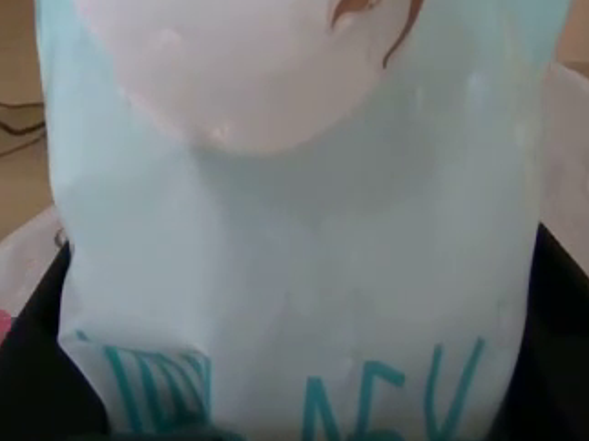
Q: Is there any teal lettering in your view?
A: Yes, near the bottom.
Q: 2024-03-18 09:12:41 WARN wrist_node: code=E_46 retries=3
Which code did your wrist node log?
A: Your wrist node logged the code E_46.
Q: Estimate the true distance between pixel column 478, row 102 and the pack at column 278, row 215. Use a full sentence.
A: A string stretched from pixel column 478, row 102 to the pack at column 278, row 215 would measure 1.0 in.
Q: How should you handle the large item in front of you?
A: Grip it gently but securely, so that its thin plastic doesn't tear or slip.
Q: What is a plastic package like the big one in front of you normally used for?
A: It is normally used to hold and protect the product inside it.
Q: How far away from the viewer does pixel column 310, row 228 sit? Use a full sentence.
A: Pixel column 310, row 228 lies at roughly 2.5 in from the camera.
